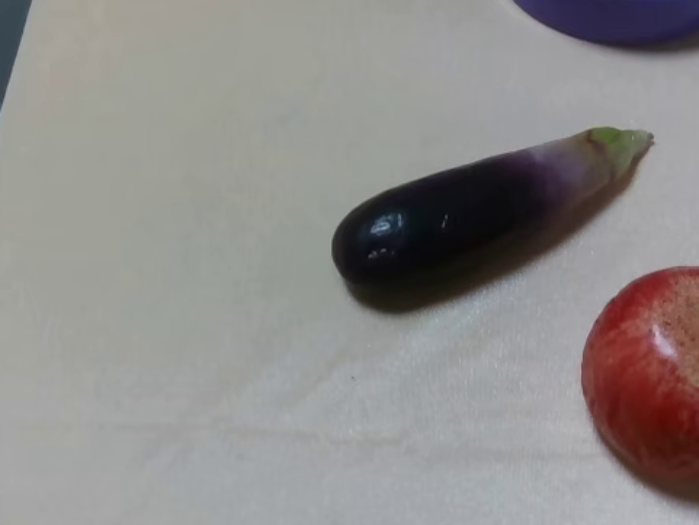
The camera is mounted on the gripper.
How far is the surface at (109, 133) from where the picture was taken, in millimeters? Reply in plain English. Around 449 mm.
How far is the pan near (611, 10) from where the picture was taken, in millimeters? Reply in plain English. Around 450 mm.
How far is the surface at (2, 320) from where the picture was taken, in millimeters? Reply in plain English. Around 397 mm.
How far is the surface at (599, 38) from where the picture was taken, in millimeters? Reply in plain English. Around 468 mm.
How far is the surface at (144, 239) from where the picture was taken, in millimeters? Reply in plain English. Around 416 mm.
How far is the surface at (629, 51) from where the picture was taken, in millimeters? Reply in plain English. Around 468 mm.
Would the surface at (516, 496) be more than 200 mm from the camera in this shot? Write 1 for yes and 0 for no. 1
